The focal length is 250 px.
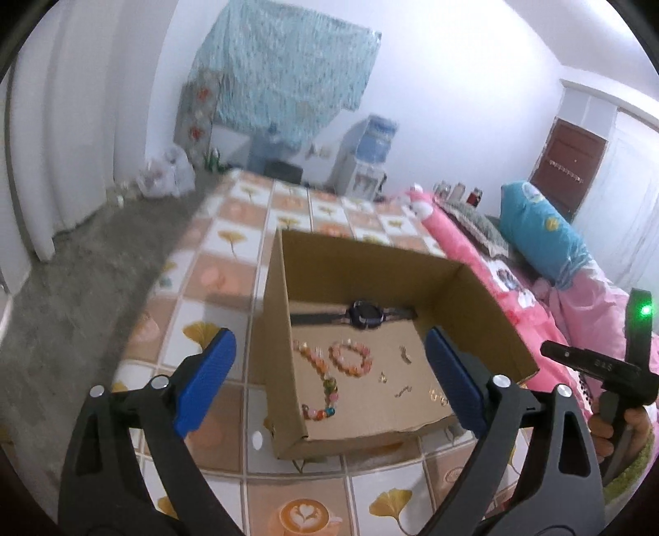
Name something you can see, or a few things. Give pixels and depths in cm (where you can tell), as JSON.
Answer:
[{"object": "dark watch", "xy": [365, 316], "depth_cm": 34.6}, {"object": "small pink bead bracelet", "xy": [352, 357]}, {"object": "open cardboard box", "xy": [284, 297], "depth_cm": 18.9}, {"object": "pink quilt", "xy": [466, 243], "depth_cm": 63.9}, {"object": "longer coloured bead bracelet", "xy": [333, 397]}, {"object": "floor", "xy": [82, 268]}]

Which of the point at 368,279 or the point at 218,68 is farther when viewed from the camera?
the point at 218,68

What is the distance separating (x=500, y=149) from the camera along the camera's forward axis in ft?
6.58

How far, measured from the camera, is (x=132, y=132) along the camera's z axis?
39.66 inches

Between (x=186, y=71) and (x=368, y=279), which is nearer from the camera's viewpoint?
(x=368, y=279)

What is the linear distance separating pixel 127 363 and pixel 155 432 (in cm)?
23.4

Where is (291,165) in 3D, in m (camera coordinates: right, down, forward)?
(-0.287, -0.697, 1.712)

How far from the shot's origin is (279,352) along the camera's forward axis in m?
0.19

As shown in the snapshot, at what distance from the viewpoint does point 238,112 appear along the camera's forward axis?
5.157 feet

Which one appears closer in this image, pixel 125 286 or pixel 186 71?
pixel 125 286

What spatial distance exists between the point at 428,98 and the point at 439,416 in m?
2.22

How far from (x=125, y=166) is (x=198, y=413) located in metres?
1.76

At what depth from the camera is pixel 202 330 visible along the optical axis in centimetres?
25.5

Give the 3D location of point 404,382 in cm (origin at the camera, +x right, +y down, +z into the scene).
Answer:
(9.3, 15.4, 28.8)

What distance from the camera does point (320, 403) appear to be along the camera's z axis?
236 millimetres

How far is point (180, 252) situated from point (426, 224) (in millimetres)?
650

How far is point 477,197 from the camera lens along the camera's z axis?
132.5cm

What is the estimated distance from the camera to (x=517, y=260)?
2.539 ft
